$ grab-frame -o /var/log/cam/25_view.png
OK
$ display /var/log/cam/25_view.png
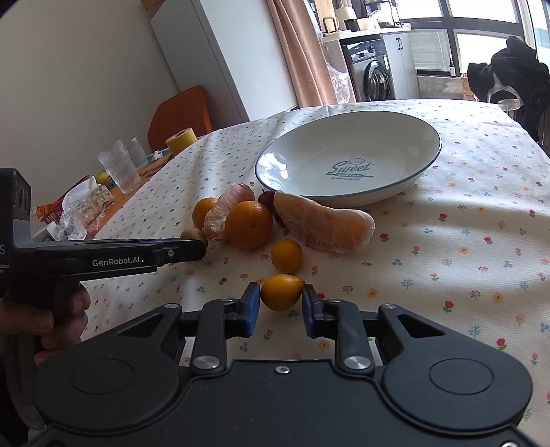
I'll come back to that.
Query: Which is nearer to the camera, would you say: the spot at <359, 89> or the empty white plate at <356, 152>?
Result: The empty white plate at <356, 152>
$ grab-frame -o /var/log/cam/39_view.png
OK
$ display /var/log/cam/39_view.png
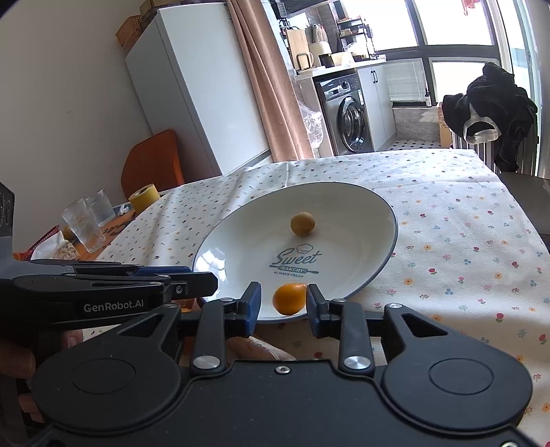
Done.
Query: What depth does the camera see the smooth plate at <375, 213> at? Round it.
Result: 24 cm
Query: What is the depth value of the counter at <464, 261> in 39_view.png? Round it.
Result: 19 cm
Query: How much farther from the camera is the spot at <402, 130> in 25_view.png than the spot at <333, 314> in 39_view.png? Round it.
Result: 17 cm
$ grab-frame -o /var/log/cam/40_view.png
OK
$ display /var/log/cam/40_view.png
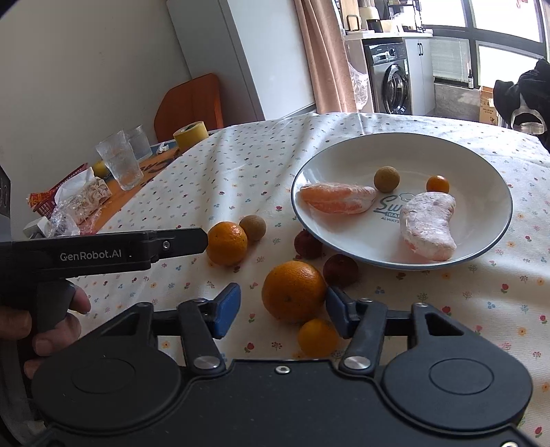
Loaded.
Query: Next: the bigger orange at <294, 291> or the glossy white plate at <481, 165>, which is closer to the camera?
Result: The bigger orange
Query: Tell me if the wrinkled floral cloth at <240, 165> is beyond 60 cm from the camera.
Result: Nope
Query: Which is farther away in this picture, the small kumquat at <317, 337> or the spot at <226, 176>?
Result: The spot at <226, 176>
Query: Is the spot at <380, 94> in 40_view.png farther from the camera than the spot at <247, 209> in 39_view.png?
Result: Yep
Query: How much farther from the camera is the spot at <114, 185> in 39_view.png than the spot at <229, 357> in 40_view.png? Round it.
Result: 103 cm
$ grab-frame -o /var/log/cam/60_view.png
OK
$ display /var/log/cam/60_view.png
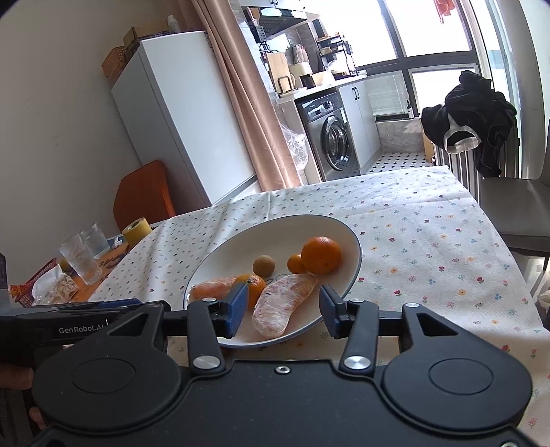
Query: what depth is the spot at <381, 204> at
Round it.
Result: 37 cm
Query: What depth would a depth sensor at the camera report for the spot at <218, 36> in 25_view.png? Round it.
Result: 82 cm
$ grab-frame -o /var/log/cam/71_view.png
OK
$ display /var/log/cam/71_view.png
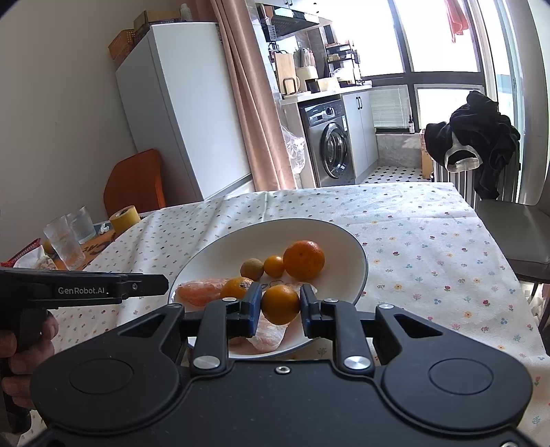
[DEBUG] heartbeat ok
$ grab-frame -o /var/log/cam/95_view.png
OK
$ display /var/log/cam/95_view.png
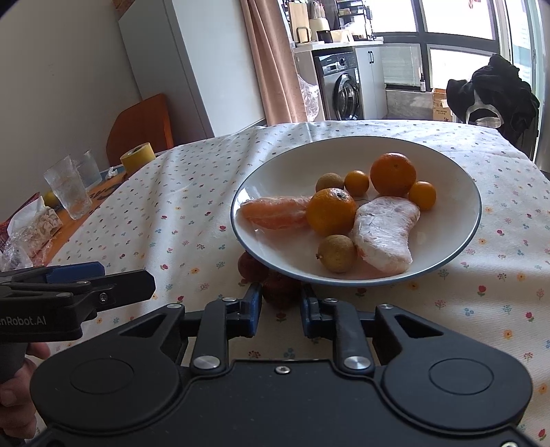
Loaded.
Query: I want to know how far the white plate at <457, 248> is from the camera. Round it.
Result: 12 cm
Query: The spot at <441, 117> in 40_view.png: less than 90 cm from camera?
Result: Nope
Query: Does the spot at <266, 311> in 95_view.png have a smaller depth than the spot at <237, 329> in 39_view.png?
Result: Nope
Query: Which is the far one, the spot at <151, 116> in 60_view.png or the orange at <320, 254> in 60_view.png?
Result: The spot at <151, 116> in 60_view.png
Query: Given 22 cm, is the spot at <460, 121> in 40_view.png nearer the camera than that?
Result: Nope
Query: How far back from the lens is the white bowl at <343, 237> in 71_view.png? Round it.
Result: 27 cm
